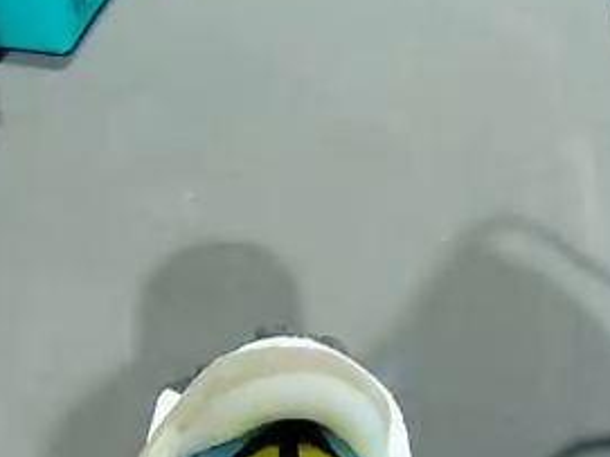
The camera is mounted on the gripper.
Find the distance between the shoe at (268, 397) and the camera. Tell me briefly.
Measured from the camera, the shoe at (268, 397) is 101mm away.

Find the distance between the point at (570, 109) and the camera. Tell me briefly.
Measured from the camera, the point at (570, 109) is 279mm away.

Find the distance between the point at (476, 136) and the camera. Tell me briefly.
Measured from the camera, the point at (476, 136) is 257mm away.

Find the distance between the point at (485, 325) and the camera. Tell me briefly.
Measured from the camera, the point at (485, 325) is 215mm away.

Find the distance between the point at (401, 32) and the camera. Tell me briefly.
Measured from the camera, the point at (401, 32) is 281mm away.

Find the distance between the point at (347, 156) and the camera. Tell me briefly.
Measured from the camera, the point at (347, 156) is 240mm away.

